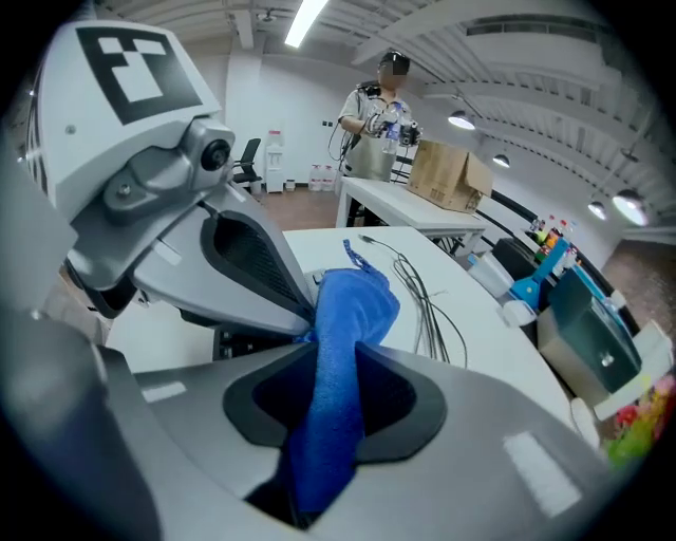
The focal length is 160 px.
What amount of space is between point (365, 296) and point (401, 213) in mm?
473

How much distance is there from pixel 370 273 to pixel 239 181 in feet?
8.229

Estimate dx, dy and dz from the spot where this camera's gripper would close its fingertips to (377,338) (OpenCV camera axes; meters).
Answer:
(0.038, 0.005, 0.013)

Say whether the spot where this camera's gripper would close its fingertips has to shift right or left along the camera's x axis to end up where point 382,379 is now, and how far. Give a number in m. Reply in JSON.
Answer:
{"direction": "right", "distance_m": 0.028}

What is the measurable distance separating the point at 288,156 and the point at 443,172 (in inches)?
112.65

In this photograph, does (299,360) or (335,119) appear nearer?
(299,360)

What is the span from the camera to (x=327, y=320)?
0.105m

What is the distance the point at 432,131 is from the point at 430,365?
4380 mm

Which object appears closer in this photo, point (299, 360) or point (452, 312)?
point (299, 360)

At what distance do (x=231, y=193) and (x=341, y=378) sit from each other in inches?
5.17

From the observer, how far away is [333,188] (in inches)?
123.97

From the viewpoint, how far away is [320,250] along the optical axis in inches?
10.47

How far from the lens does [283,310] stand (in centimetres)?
8.8

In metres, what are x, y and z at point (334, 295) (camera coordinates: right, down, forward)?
(-0.004, 0.022, 0.116)

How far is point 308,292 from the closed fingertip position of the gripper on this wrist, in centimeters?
3.8

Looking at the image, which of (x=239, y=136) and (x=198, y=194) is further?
(x=239, y=136)

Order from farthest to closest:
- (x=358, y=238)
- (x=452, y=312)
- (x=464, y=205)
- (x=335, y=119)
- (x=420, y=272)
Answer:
(x=335, y=119) > (x=464, y=205) > (x=358, y=238) > (x=420, y=272) > (x=452, y=312)

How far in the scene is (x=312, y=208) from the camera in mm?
2334

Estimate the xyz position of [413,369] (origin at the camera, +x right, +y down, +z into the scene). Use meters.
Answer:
(0.033, 0.046, 0.060)

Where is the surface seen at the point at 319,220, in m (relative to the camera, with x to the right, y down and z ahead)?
(-0.261, -0.609, 2.072)

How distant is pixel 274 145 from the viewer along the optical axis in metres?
2.299

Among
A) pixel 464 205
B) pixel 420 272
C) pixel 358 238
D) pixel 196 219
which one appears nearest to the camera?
pixel 196 219

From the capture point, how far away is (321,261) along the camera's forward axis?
24.5 cm

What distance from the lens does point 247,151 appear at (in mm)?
1743

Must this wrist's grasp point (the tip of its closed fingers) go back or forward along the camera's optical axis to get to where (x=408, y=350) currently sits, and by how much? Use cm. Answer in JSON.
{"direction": "forward", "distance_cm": 4.6}

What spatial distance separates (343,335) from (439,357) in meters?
0.131

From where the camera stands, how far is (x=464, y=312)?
0.201m
